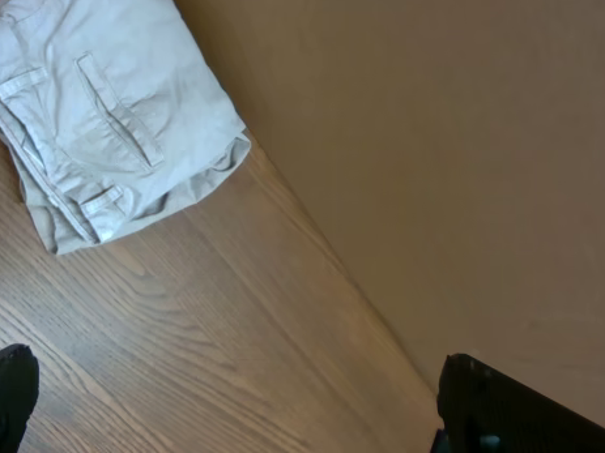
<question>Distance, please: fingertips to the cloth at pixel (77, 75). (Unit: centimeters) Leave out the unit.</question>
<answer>40.7</answer>
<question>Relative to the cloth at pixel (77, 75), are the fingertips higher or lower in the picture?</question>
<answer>lower</answer>
